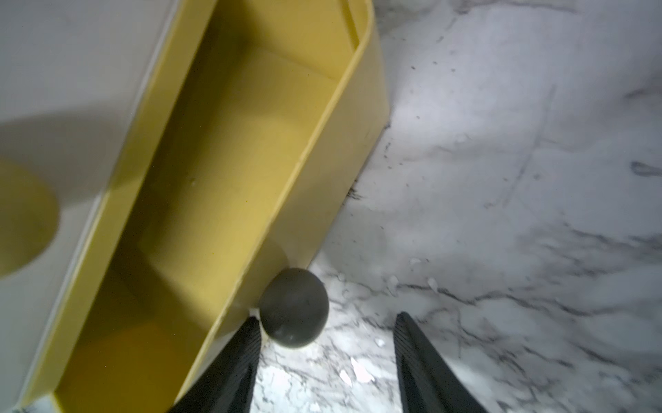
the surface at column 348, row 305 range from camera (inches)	5
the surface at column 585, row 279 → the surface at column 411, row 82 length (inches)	4
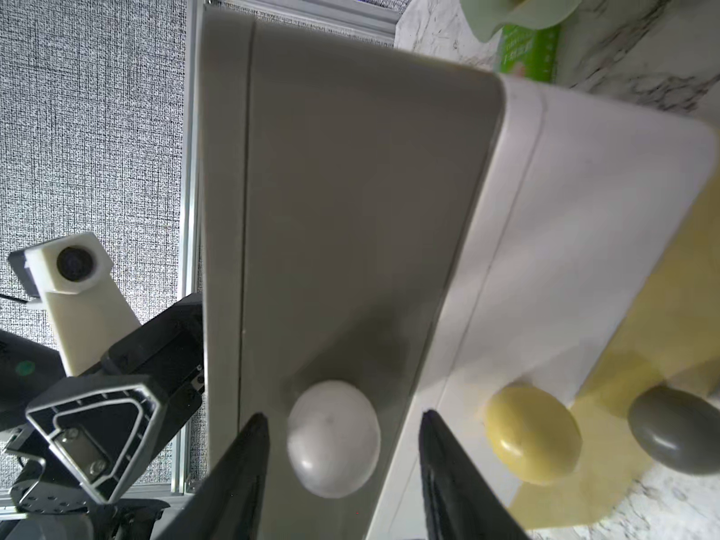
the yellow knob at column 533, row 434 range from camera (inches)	4
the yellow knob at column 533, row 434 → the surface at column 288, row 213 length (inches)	4
